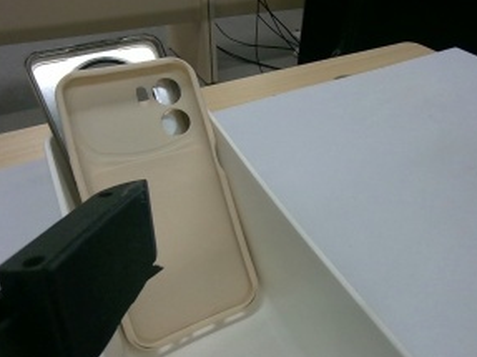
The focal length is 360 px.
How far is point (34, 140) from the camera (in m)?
0.392
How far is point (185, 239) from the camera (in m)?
0.224
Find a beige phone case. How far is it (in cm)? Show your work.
Location: (137, 123)
Opposite edges: (118, 67), (197, 335)
Span in the image = √((197 − 118)² + (335 − 67)²) = 279 px
Physical span ≈ 17.1 cm
Depth = focal length × physical span / span in the image = 360 × 17.1 / 279 = 22.1 cm
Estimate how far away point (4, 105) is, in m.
1.598
